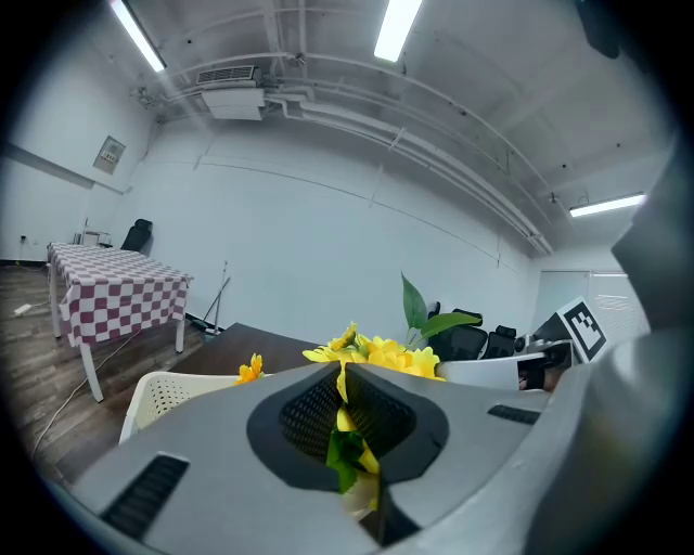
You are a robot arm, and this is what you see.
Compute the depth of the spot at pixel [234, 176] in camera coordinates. Looks like 1.65m.
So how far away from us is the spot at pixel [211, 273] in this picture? Depth: 1.65m.
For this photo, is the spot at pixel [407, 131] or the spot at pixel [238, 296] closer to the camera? The spot at pixel [407, 131] is closer.
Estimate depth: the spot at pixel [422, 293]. I'd estimate 1.99m.
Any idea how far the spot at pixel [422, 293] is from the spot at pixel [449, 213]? About 1.25m apart.
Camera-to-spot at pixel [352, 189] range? Maybe 1.85m.
